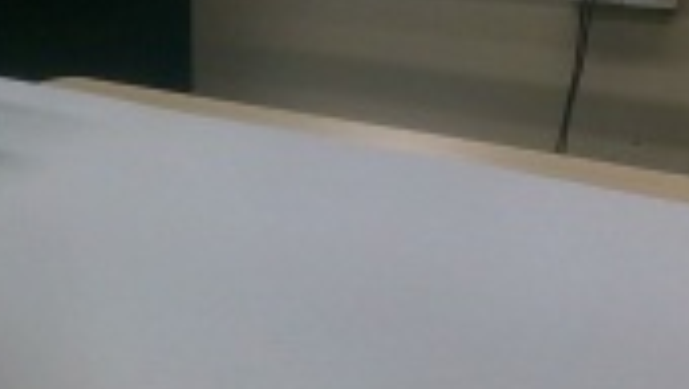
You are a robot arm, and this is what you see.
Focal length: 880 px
camera to the spot at column 545, row 99 distance pls
Round it.
I'd say 1.6 meters.

Out of the spot at column 22, row 151 and the spot at column 362, row 62, which is closer in?
It's the spot at column 22, row 151.

How far apart, point to point, are the spot at column 245, row 91 and the spot at column 585, row 301? Round it.
The distance is about 1.6 meters.

Can you measure the spot at column 22, row 151 to the spot at column 362, row 62? Round it.
roughly 1.2 meters

